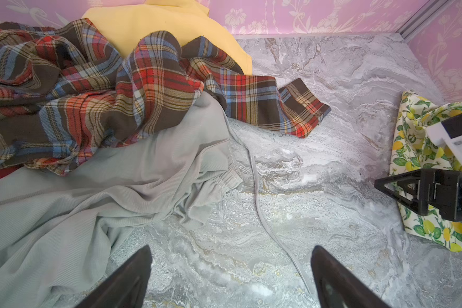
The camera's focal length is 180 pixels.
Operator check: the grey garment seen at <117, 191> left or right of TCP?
Left.
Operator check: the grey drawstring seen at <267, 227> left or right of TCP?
Right.
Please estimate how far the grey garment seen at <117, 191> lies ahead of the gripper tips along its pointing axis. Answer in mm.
Approximately 122 millimeters.
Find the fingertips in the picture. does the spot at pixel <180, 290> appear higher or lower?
Lower.
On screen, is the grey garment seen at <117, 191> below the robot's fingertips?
No.
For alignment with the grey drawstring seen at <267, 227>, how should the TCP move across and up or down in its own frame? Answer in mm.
63 millimeters right, 144 millimeters down.
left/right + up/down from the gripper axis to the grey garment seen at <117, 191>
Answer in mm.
142 millimeters left, 52 millimeters down.
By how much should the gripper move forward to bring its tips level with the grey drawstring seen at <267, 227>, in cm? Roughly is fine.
Approximately 15 centimeters.
